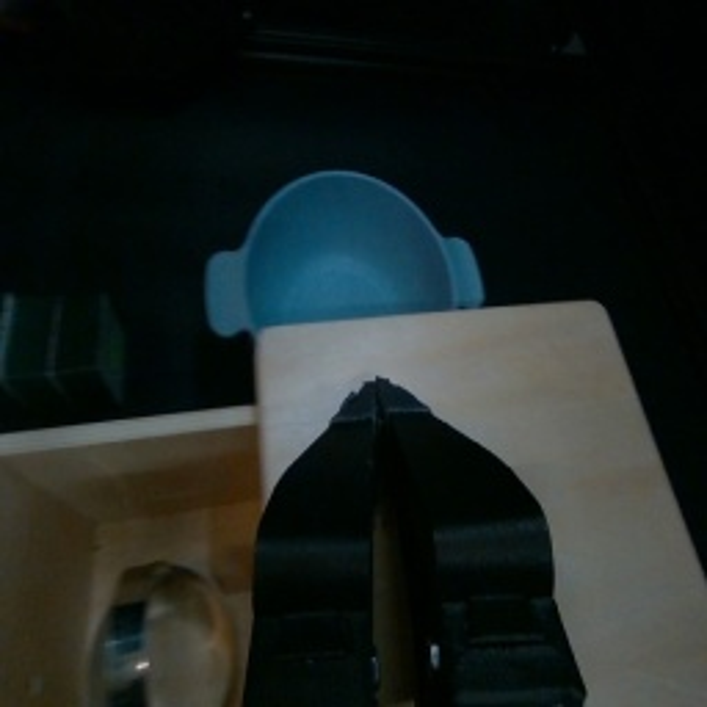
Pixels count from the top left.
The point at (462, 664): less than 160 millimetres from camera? yes
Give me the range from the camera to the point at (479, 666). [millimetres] ~65 millimetres
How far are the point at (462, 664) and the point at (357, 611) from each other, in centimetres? ~1.7 centimetres
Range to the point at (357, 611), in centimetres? ~7.1 centimetres
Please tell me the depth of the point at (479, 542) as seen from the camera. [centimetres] ~7.1 centimetres
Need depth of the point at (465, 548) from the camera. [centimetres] ~7.1 centimetres
